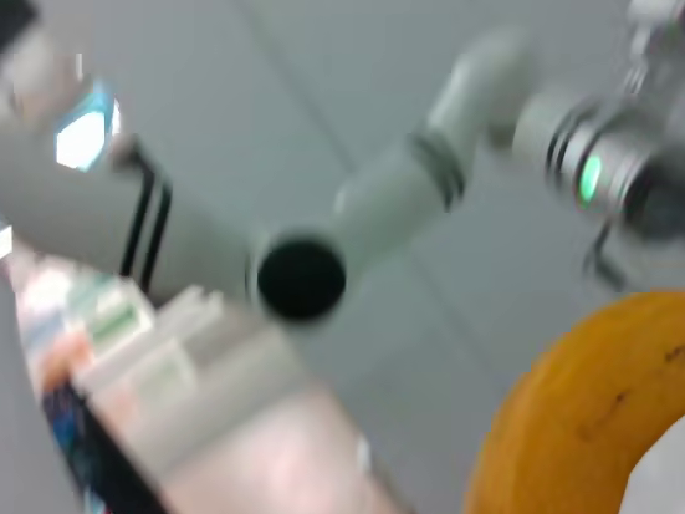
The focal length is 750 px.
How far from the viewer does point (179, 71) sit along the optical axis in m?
1.313

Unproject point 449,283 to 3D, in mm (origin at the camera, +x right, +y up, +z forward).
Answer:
(197, -48, 1386)

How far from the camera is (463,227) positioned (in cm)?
135.8

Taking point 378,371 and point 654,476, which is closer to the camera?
point 654,476

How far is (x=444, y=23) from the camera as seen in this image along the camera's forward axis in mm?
1297

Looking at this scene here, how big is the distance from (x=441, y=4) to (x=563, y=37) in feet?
0.709

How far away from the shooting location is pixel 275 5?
1.286 metres

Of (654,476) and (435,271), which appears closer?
(654,476)

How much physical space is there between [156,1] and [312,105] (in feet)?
1.015

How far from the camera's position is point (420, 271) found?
1.378 meters

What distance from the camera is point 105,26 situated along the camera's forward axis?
1292 mm

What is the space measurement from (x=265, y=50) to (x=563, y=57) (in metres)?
0.511

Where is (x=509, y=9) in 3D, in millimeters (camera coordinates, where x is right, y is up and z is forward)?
(282, 419, 1296)

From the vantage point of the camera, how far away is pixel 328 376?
56.84 inches

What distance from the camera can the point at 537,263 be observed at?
1374 mm

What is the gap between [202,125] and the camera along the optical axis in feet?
4.382

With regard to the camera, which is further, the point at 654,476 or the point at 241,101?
the point at 241,101

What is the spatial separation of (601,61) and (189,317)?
3.594ft

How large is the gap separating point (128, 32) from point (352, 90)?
0.391 meters

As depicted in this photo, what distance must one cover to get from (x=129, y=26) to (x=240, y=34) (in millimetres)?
186

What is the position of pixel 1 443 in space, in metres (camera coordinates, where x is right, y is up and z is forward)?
(-0.540, -0.296, 1.196)
